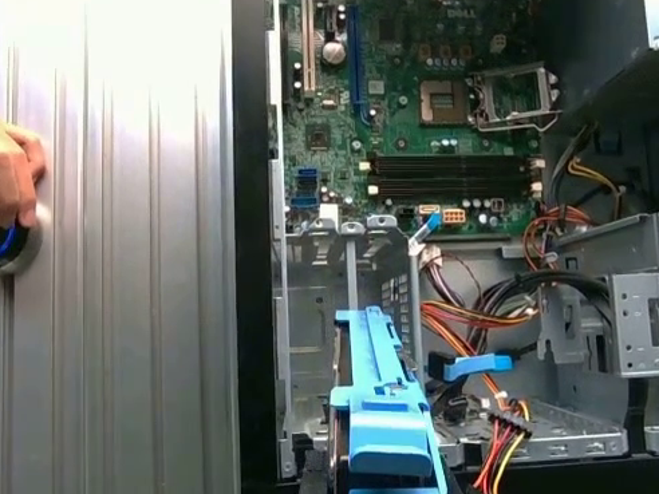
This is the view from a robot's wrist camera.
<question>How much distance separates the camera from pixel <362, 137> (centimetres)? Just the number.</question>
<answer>46.0</answer>
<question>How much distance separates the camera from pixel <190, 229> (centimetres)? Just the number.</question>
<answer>46.3</answer>
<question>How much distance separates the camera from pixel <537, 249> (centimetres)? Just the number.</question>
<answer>45.2</answer>
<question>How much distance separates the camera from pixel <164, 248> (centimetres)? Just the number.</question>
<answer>45.9</answer>
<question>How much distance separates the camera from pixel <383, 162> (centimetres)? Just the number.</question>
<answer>45.2</answer>
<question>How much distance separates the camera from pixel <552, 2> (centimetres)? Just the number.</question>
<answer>45.2</answer>
